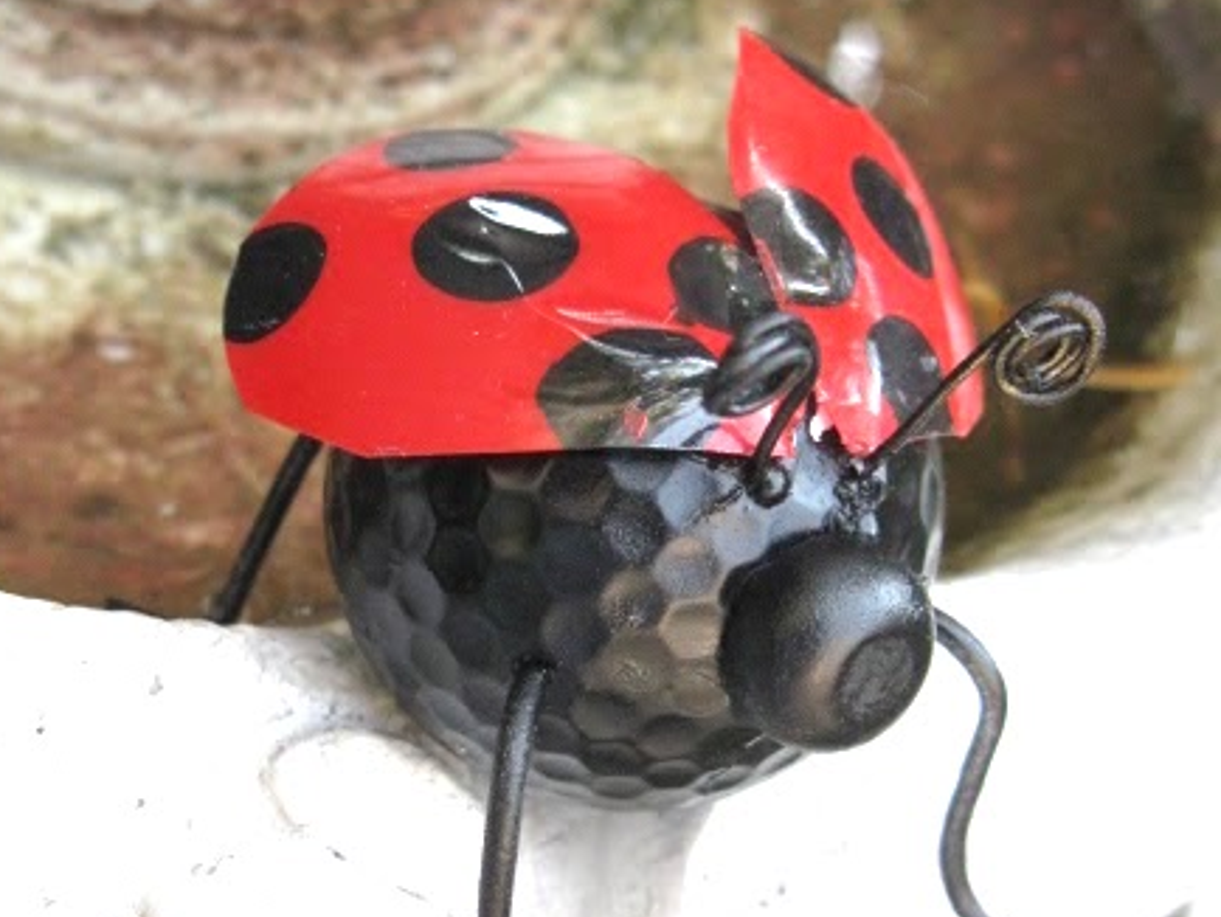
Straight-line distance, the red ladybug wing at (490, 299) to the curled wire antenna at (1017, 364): 4 centimeters.
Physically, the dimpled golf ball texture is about 4 centimeters in length.
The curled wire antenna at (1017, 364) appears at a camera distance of 22 centimeters.
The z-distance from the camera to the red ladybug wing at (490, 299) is 24 centimeters.
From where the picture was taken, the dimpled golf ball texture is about 24 centimeters away.
